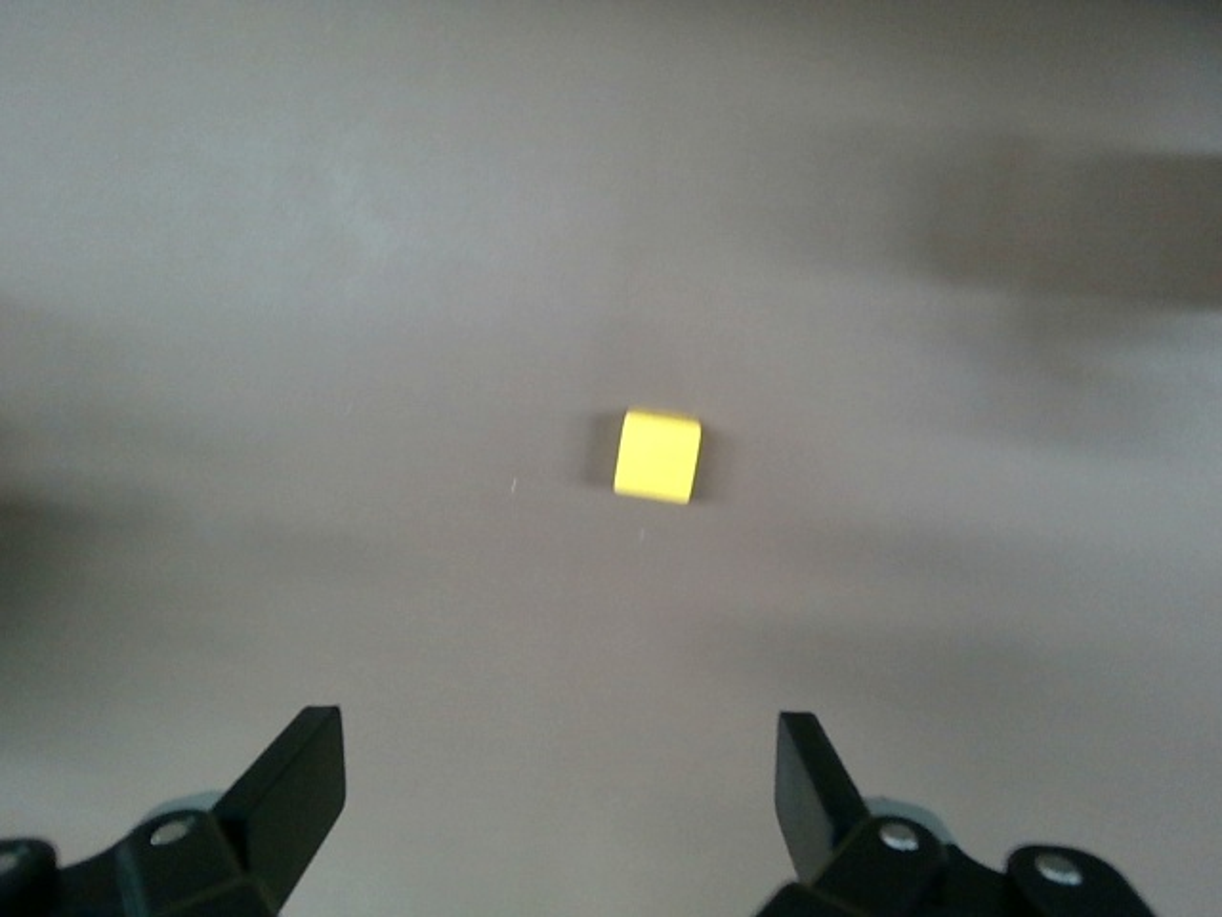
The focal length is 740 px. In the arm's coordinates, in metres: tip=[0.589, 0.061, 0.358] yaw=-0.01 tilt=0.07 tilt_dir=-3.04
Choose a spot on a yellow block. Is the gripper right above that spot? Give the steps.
Yellow block: at (659, 444)
Going straight down, the gripper lands at: (628, 491)
Gap right in the picture ≈ 0.021 m
Gap up in the picture ≈ 0.030 m
Picture right, in the arm's axes = (cos(yaw), sin(yaw)) = (cos(-0.01), sin(-0.01)) = (1.000, -0.010)
Picture up, in the arm's axes = (-sin(yaw), cos(yaw)) = (0.010, 1.000)
Move = gap right × picture right + gap up × picture up = 0.021 × (1.000, -0.010) + 0.030 × (0.010, 1.000) = (0.021, 0.030) m
Target = tip + move = (0.589, 0.061) + (0.021, 0.030) = (0.610, 0.091) m
Length of the move = √(0.021² + 0.030²) = 0.037 m
Lined up (within 0.02 m)? 0.037 ≥ 0.02, so no
